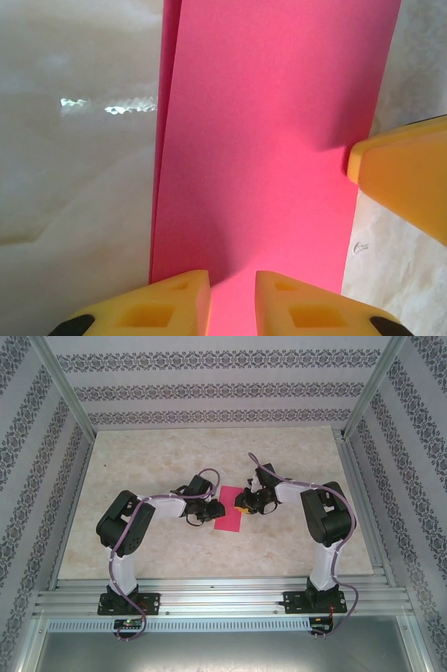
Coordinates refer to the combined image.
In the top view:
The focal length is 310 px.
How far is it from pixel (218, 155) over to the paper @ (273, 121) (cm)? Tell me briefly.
The segment joining pixel (218, 155) and the paper @ (273, 121) has a length of 2.2 cm.
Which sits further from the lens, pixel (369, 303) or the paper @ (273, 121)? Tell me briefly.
Of the paper @ (273, 121) and pixel (369, 303), the one farther from the camera is pixel (369, 303).
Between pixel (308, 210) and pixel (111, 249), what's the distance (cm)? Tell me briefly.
The distance separating pixel (308, 210) and pixel (111, 249) is roughly 7.1 cm.
